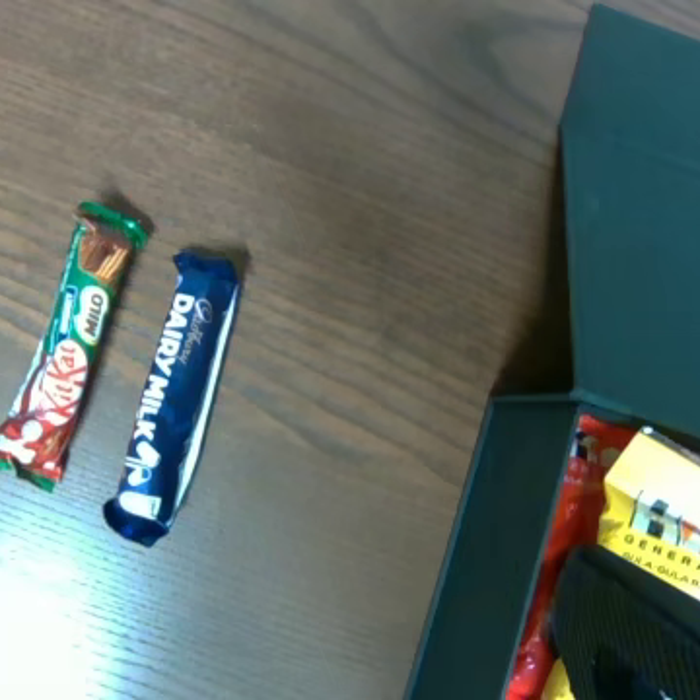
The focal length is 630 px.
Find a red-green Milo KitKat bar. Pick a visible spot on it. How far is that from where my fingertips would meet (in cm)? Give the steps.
Where the fingertips would meet: at (255, 574), depth ≈ 9.5 cm
Red-green Milo KitKat bar: at (26, 448), depth ≈ 30.0 cm
Ahead = object depth − fingertip depth = 30.0 − 9.5 = 20.5 cm
Right of the fingertips ≈ -11.1 cm
Down from the fingertips ≈ 1.2 cm
Distance = √(ahead² + right² + down²) = √(20.5² + (-11.1)² + 1.2²) = 23.3 cm
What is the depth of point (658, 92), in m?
0.364
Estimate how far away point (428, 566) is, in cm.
33.5
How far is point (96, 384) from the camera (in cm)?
32.8
